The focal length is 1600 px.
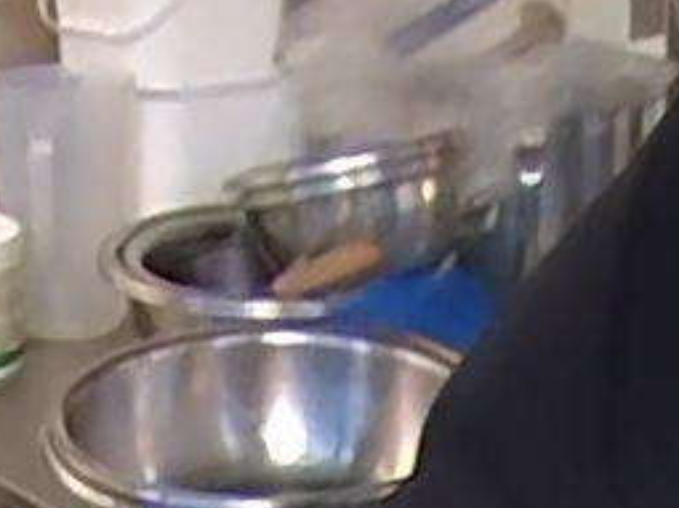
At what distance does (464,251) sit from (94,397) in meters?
0.441

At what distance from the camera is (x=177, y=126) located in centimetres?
149.8

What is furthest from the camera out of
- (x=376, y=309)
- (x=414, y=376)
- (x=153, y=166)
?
(x=153, y=166)

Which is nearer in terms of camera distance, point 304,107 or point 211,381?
point 211,381

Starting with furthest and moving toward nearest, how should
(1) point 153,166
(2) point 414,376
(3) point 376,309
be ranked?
(1) point 153,166
(3) point 376,309
(2) point 414,376

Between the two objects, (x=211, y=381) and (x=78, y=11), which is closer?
(x=211, y=381)

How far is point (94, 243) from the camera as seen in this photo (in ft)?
4.661

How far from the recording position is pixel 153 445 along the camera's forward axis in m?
1.067

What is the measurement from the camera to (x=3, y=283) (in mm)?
1342

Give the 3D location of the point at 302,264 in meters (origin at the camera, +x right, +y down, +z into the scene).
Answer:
(-0.029, 0.008, 1.253)

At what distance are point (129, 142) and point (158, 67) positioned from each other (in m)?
0.078

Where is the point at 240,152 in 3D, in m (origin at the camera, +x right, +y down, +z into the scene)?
(-0.098, -0.100, 1.584)

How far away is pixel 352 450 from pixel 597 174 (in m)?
0.458

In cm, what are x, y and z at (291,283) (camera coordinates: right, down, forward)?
(-3.7, 2.3, 124.2)

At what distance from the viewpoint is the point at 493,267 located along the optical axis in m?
1.394

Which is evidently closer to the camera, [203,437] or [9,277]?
[203,437]

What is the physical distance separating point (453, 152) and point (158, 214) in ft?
1.019

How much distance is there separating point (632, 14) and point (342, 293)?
86.9 cm

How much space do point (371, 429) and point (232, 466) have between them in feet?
0.353

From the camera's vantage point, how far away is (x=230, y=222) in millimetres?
1482

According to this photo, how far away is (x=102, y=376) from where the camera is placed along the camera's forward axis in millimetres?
1044

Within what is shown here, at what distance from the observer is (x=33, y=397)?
1.345 m

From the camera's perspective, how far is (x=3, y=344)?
1365 millimetres
